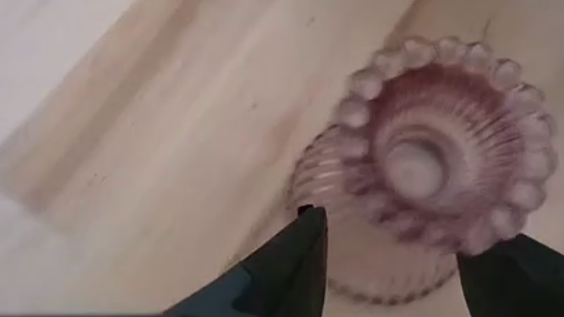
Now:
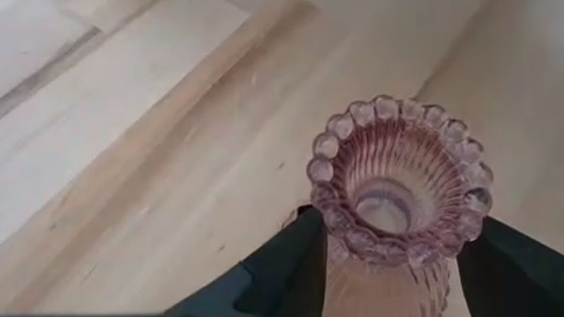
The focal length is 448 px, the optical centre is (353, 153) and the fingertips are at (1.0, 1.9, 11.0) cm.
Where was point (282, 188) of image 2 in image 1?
[303, 57]
